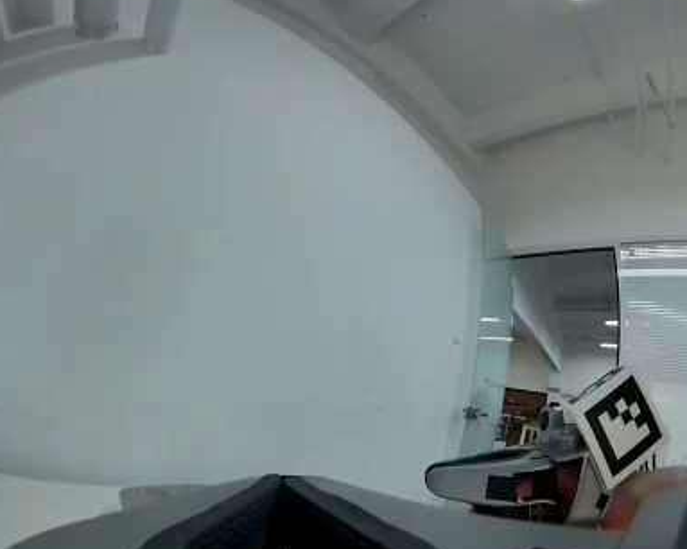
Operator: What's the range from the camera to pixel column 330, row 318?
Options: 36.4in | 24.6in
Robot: 36.4in
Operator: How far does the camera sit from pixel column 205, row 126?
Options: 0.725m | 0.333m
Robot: 0.725m
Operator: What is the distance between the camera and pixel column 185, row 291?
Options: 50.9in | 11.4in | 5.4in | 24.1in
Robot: 24.1in
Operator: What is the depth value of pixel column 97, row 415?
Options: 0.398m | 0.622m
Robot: 0.398m
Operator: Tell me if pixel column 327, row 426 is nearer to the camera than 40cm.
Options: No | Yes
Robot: No
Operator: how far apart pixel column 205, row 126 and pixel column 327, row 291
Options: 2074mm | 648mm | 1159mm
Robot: 648mm
